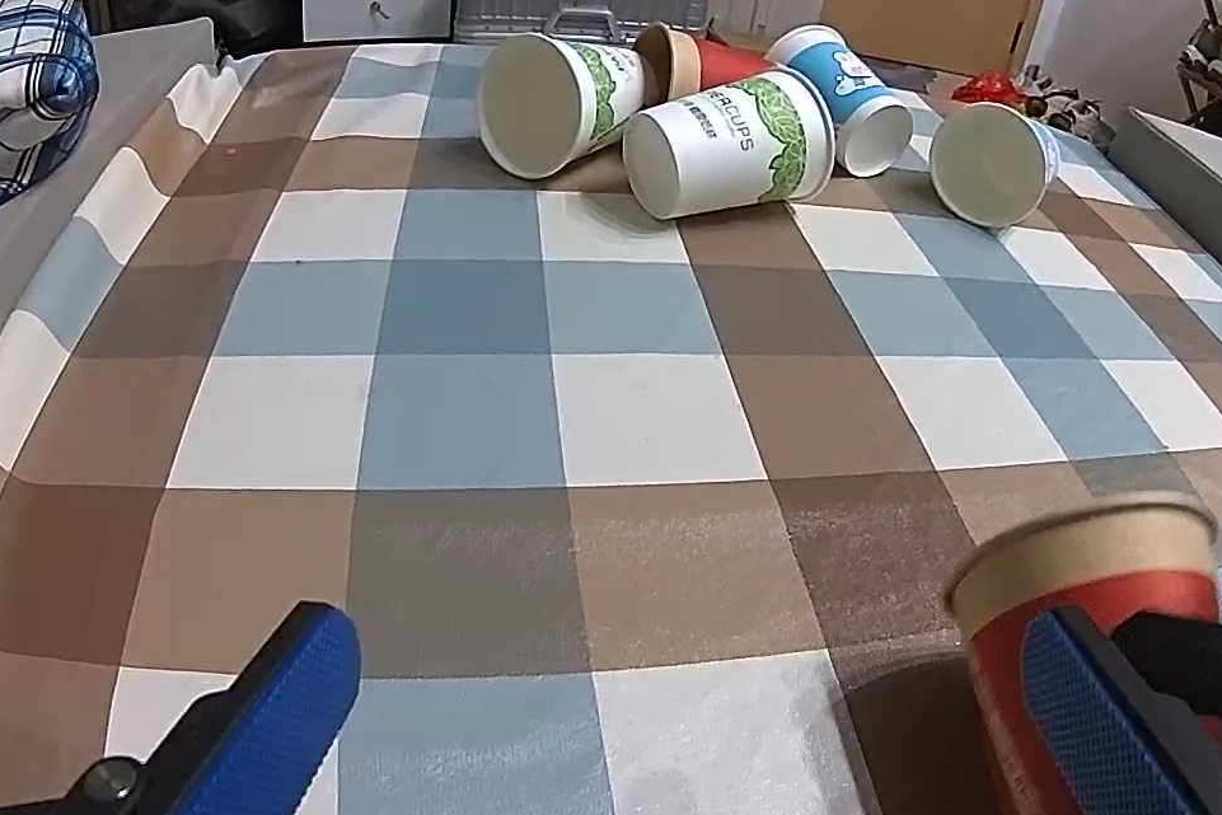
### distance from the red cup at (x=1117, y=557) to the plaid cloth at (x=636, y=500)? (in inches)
approx 5.3 in

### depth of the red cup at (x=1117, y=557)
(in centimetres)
Close to 14.4 cm.

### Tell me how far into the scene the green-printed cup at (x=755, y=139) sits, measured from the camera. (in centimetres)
Depth: 33.5 cm.

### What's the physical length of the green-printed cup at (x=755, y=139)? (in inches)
3.8 in.

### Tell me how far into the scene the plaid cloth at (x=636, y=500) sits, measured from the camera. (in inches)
Roughly 9.0 in from the viewpoint.

